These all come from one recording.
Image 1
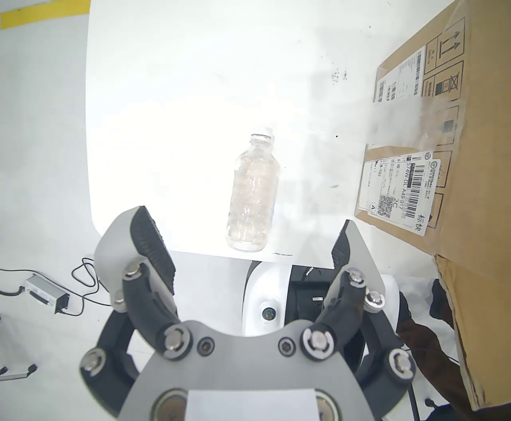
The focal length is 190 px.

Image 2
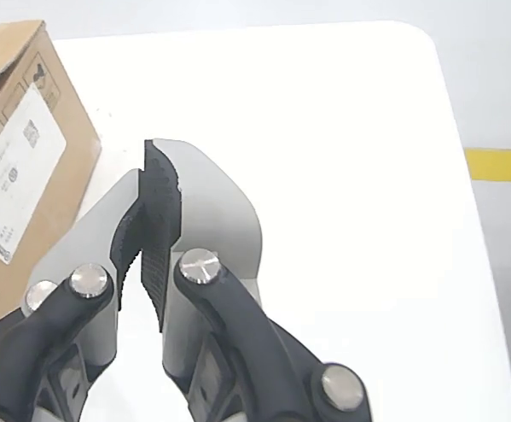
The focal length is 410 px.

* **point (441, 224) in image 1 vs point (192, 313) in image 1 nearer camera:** Point (441, 224) in image 1
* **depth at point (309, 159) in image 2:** 16.5 inches
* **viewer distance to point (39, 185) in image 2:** 11.9 inches
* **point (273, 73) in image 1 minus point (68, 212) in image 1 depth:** -28.6 inches
